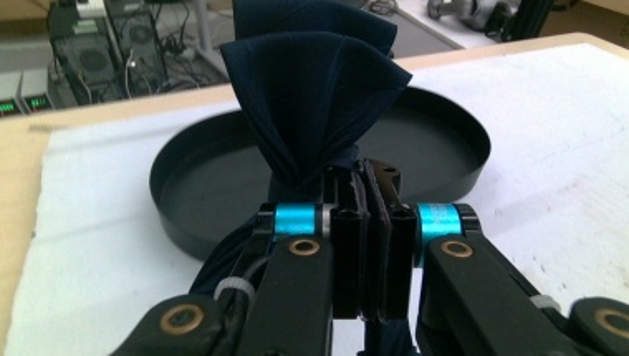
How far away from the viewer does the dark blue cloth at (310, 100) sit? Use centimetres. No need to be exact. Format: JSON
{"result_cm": 10}
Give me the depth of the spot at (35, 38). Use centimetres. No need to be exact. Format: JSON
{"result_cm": 198}
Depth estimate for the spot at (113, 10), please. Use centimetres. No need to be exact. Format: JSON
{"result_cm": 141}
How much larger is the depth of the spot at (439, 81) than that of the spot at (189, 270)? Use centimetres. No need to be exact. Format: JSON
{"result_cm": 23}
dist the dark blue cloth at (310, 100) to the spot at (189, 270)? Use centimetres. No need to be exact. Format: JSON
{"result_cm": 18}
